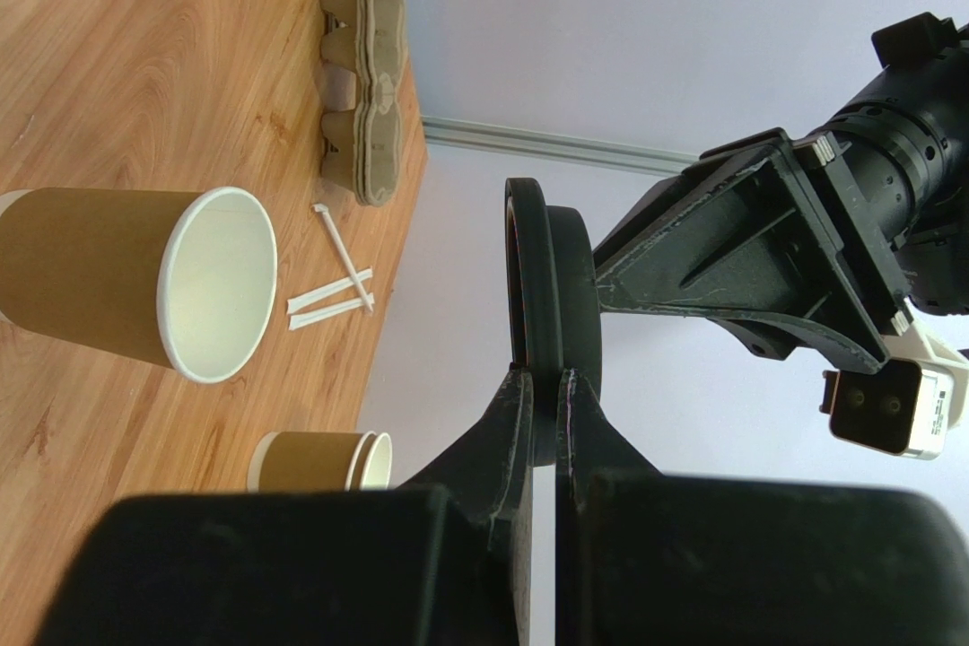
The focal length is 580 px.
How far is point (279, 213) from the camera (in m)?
0.489
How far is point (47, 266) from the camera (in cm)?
22.4
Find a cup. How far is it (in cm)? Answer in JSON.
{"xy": [132, 272], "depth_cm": 21.6}
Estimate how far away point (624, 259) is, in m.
0.204
